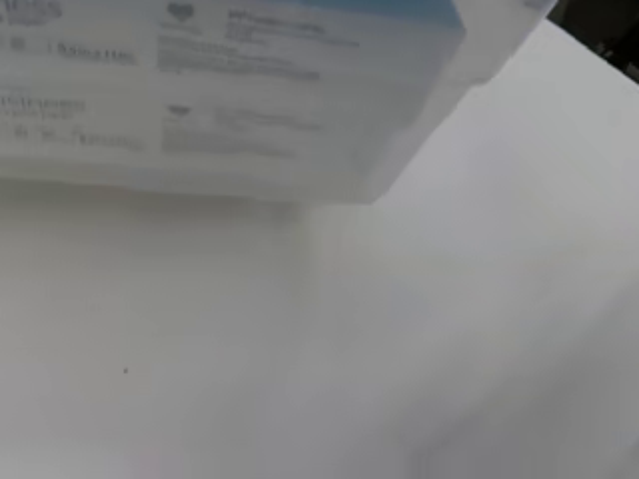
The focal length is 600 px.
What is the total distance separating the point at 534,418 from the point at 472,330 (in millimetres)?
54

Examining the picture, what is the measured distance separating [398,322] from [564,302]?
10.9 centimetres

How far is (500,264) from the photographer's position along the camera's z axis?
36.5 centimetres

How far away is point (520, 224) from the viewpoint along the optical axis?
38.7 cm

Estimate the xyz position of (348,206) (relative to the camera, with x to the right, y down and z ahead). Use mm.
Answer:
(15, -20, 358)

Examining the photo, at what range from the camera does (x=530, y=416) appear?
316 millimetres

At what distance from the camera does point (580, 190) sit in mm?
418

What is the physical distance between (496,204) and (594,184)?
87 millimetres

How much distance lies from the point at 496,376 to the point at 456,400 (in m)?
0.030

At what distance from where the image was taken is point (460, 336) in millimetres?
330

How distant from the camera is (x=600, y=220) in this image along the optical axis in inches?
16.06

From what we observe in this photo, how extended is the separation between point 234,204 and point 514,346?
17.3cm

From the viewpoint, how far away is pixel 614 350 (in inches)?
13.87

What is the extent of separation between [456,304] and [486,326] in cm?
2.0

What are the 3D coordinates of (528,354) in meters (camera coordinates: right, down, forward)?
(0.113, 0.063, 0.336)

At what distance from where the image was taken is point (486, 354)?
0.329 m

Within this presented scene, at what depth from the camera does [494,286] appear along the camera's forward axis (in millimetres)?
355

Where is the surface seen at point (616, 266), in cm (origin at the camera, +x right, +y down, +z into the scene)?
(18.6, 1.7, 38.8)
